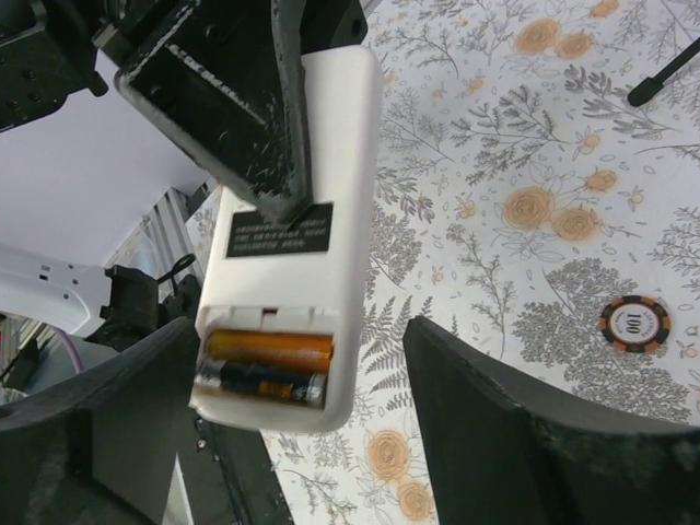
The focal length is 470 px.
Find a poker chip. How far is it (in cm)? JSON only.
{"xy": [634, 323], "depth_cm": 31.6}
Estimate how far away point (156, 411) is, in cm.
11.2
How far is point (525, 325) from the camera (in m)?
0.362
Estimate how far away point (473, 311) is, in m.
0.393
